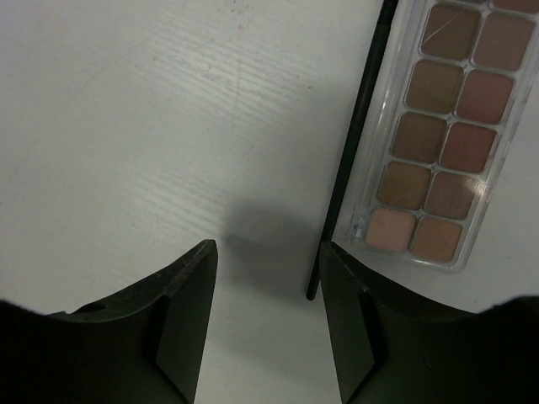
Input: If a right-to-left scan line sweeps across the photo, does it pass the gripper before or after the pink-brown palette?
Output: after
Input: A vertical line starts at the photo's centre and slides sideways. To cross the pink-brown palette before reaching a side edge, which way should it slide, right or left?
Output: right
